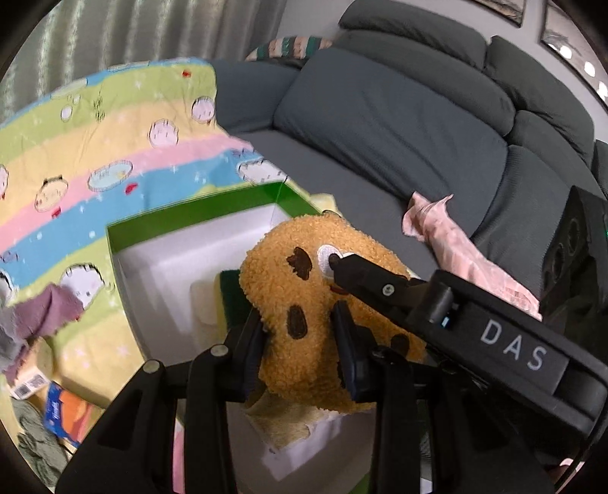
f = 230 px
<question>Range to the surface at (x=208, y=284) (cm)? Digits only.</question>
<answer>22.1</answer>
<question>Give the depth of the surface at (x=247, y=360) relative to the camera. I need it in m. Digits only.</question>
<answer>0.077</answer>
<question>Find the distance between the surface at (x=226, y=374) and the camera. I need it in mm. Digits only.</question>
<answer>69</answer>
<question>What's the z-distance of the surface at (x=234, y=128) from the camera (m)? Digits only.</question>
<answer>0.589</answer>
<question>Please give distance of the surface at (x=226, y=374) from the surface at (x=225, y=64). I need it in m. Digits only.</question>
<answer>0.745</answer>
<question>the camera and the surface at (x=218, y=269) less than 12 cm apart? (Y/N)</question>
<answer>N</answer>
